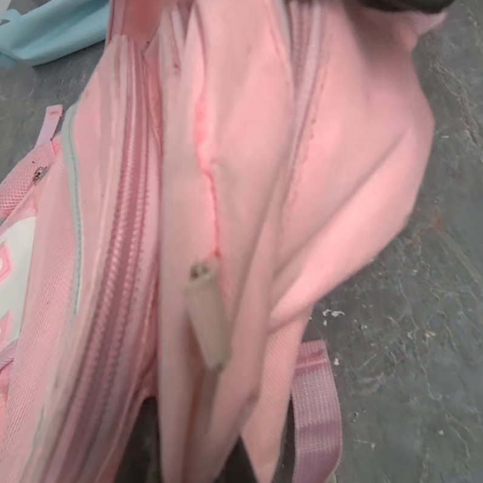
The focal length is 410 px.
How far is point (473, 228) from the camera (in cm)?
23.9
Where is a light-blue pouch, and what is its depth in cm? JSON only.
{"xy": [66, 25], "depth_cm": 50.7}
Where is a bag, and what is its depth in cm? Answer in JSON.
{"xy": [223, 181], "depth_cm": 8.4}
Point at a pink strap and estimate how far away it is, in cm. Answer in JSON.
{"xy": [316, 367], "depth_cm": 23.9}
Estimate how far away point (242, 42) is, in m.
0.091
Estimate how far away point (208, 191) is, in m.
0.083
